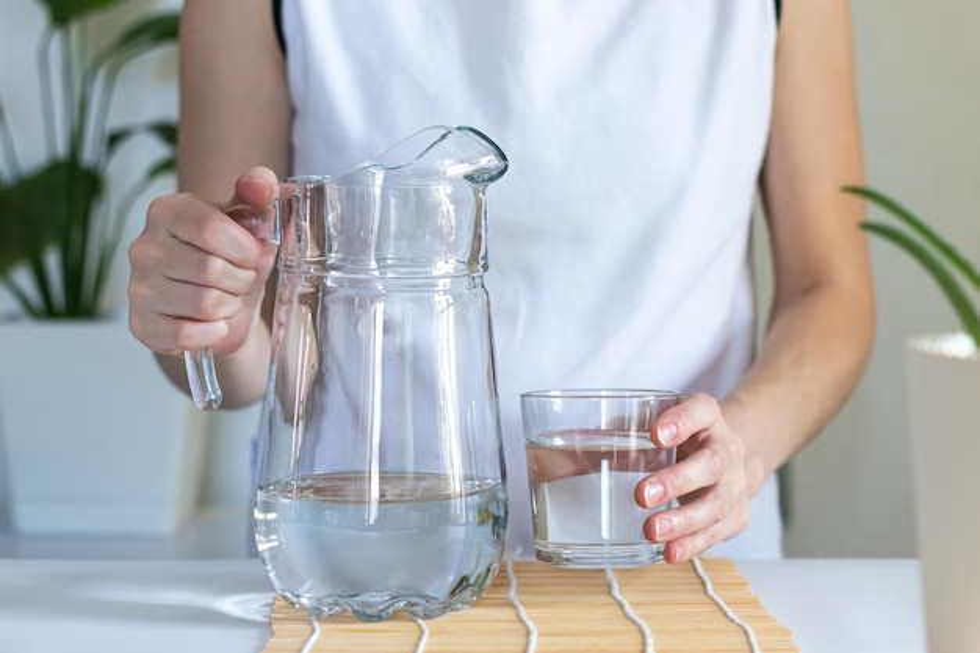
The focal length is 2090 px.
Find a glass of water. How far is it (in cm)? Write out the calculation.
Position in the image: (592, 473)
Edge pixels: (592, 566), (594, 390)
Apparent size = sqrt((594 - 592)^2 + (566 - 390)^2) = 176 px
Physical size ≈ 9.5 cm
Distance = focal length * physical size / apparent size = 2090 * 9.5 / 176 = 112.8 cm
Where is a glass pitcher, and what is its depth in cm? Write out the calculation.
Position in the image: (382, 386)
Edge pixels: (368, 616), (410, 137)
Apparent size = sqrt((410 - 368)^2 + (616 - 137)^2) = 481 px
Physical size ≈ 24.2 cm
Distance = focal length * physical size / apparent size = 2090 * 24.2 / 481 = 105.2 cm
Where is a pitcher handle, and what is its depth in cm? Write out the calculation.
Position in the image: (205, 356)
Edge pixels: (194, 403), (274, 199)
Apparent size = sqrt((274 - 194)^2 + (403 - 199)^2) = 219 px
Physical size ≈ 11.8 cm
Distance = focal length * physical size / apparent size = 2090 * 11.8 / 219 = 112.6 cm
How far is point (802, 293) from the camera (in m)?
1.626
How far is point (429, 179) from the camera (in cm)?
105.6
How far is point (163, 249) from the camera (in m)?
1.154
